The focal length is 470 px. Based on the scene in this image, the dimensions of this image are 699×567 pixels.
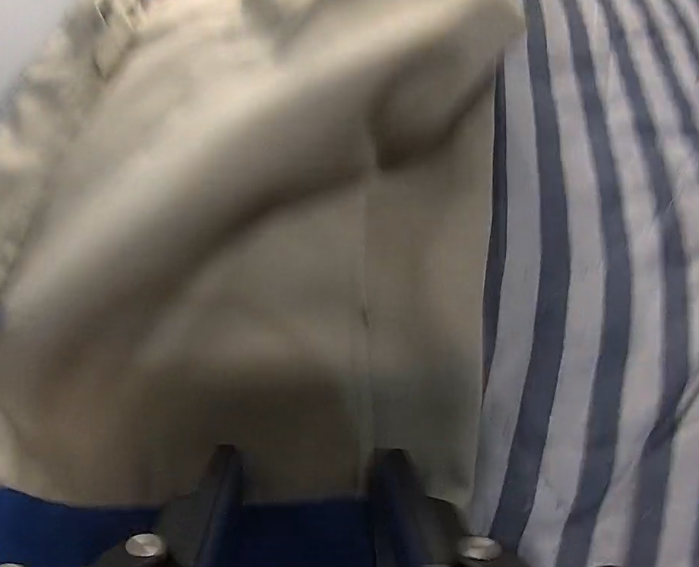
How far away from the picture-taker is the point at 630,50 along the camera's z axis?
0.163m

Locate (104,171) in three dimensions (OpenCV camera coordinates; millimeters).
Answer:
(-139, -69, 240)

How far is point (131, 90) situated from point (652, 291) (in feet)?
1.031

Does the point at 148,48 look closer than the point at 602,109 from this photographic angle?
No

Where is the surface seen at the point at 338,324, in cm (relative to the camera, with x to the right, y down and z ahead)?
(-0.3, 1.1, 12.3)

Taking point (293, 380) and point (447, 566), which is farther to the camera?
point (293, 380)

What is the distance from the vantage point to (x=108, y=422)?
0.399 ft

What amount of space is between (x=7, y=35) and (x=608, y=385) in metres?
0.759

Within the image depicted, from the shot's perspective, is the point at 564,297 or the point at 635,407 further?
the point at 564,297

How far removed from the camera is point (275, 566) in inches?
4.19

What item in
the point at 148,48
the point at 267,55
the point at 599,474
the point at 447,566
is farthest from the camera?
the point at 148,48

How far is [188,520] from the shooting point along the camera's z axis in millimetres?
77

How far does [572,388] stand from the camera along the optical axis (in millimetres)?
112

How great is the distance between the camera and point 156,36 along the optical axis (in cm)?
31.3

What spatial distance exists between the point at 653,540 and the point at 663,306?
63 mm

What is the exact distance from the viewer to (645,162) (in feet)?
0.440

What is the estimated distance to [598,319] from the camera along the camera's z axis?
11.8 cm

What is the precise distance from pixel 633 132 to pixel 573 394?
9.9 centimetres

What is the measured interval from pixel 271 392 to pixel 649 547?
0.356 feet

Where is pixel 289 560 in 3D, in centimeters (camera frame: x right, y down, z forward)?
(-1.4, 7.2, 10.7)

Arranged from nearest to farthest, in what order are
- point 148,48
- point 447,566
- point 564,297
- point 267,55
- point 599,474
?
point 447,566, point 599,474, point 564,297, point 267,55, point 148,48

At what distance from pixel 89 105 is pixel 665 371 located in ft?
1.218

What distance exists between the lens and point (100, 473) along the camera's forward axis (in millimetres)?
121
